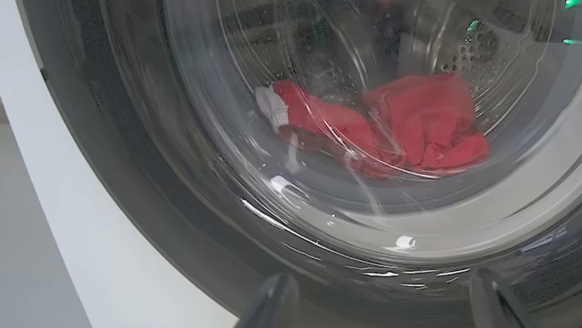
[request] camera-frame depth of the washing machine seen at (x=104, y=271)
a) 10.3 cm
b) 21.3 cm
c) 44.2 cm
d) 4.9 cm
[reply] c
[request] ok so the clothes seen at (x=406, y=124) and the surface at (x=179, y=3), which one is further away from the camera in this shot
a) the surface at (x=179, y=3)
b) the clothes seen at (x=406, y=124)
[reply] b
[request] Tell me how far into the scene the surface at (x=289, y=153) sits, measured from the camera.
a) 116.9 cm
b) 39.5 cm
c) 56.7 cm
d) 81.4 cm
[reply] b
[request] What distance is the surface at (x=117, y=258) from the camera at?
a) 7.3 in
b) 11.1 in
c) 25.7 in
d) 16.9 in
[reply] d
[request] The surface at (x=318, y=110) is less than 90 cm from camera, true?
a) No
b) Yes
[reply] b
